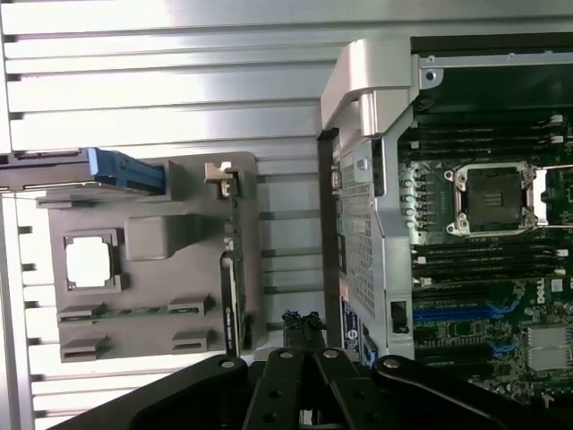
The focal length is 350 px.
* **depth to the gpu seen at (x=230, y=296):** 12 inches.
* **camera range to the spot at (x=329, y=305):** 15 inches.
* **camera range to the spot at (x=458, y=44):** 8 inches.
